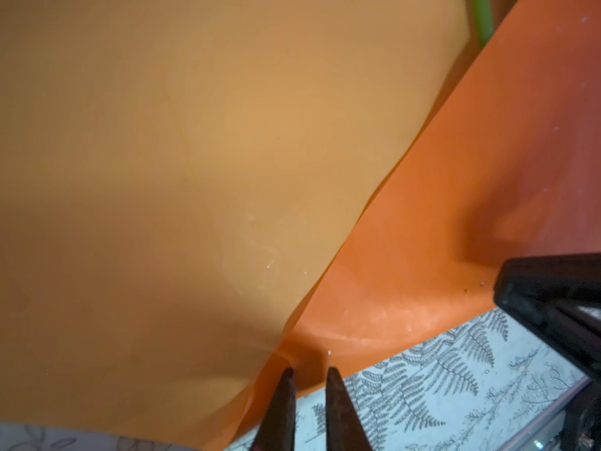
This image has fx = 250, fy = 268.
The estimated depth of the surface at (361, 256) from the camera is 9.2 centimetres.
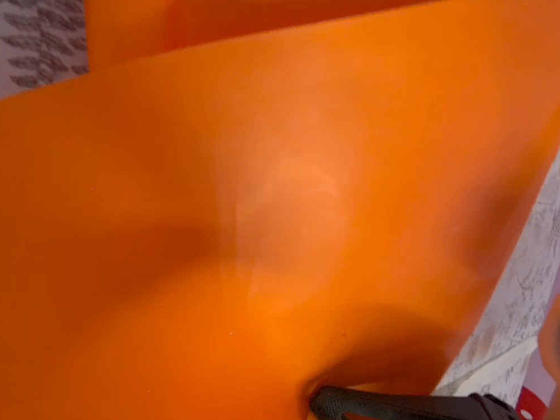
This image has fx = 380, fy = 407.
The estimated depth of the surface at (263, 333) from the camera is 14.0 centimetres.
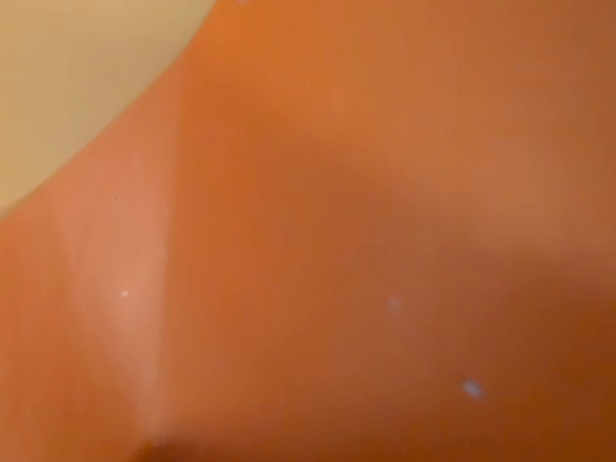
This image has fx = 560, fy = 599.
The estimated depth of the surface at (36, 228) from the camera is 8.0 centimetres.
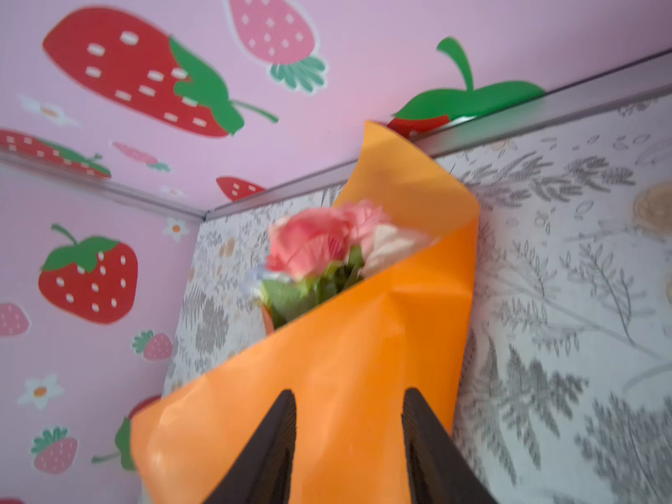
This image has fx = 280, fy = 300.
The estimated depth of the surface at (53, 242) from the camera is 62.8 centimetres.
